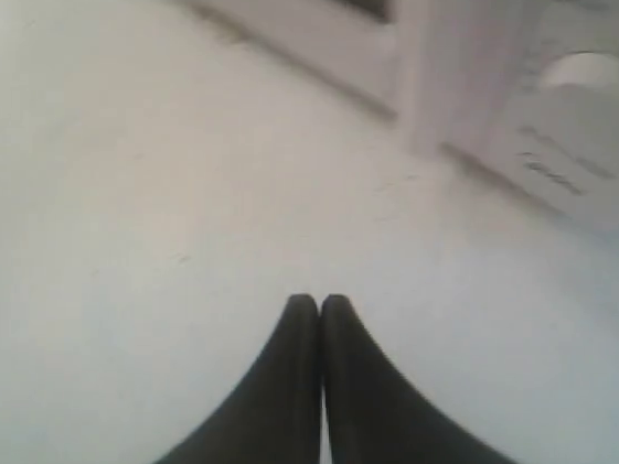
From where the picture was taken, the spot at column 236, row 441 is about 71 millimeters away.
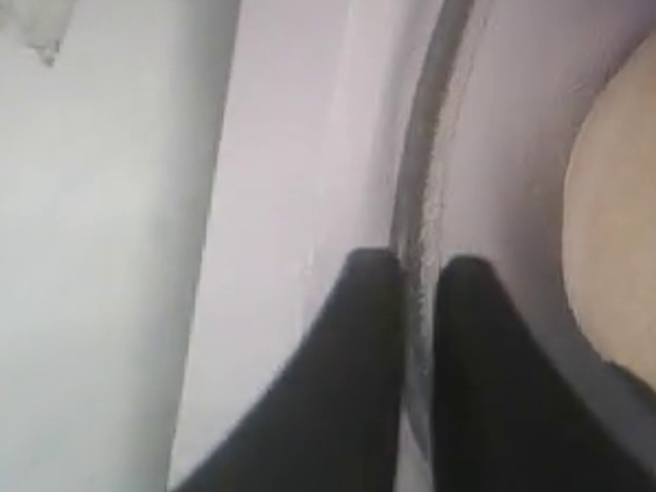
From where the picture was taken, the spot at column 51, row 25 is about 217 millimeters away.
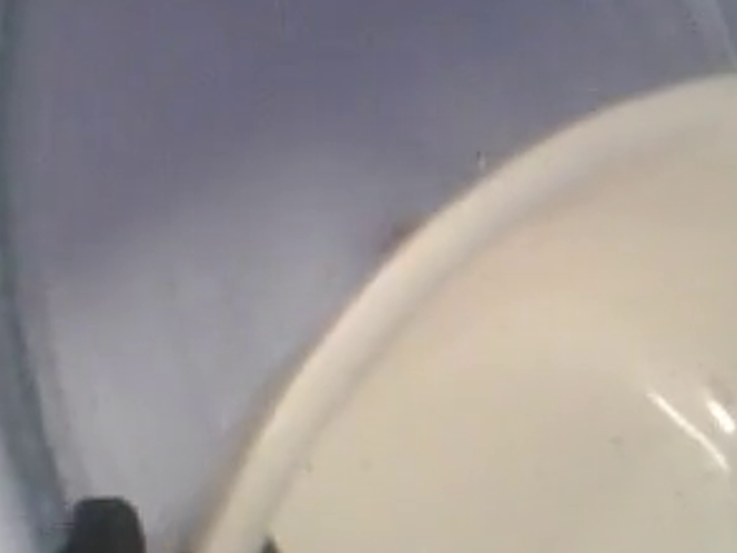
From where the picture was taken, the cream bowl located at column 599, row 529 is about 164 millimeters away.
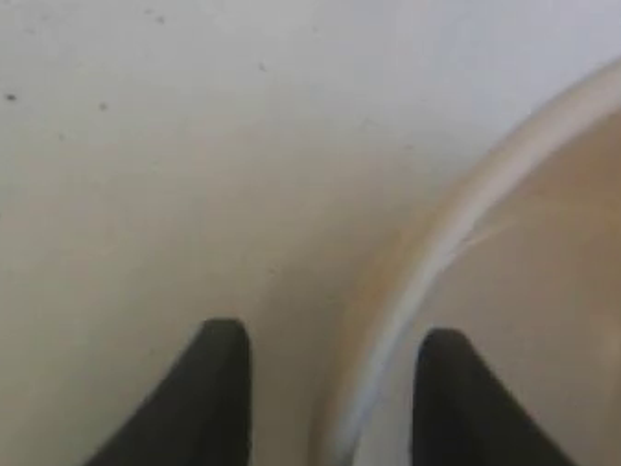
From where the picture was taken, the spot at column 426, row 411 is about 117 millimeters away.
